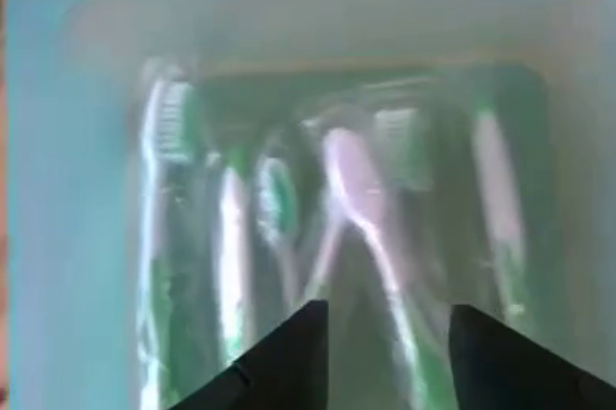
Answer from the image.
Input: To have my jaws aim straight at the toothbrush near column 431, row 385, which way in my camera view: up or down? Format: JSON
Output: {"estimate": "down"}
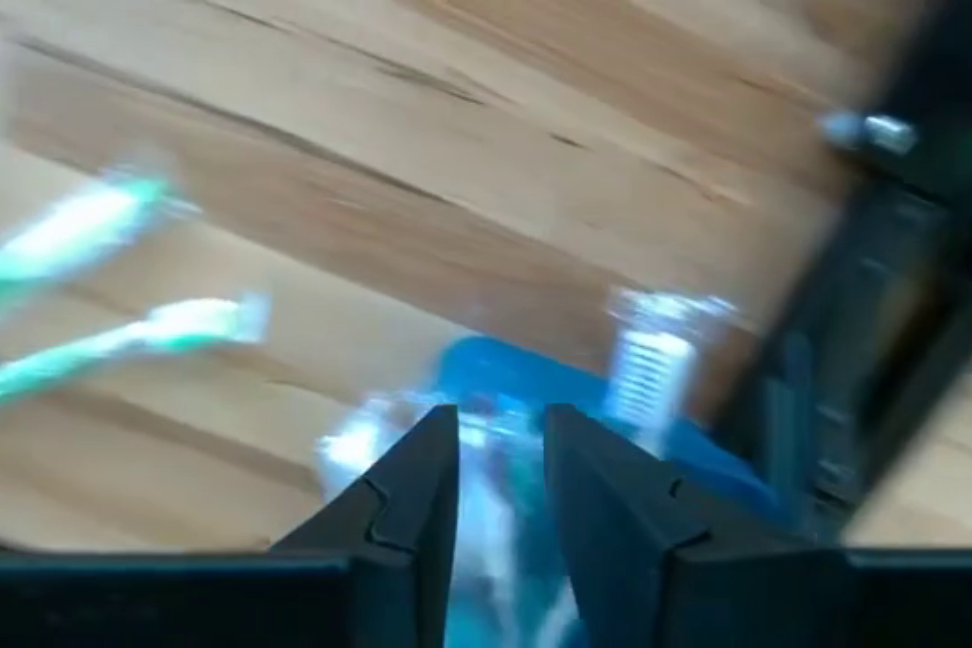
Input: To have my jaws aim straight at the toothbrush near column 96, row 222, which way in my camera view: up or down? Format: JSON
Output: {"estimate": "up"}
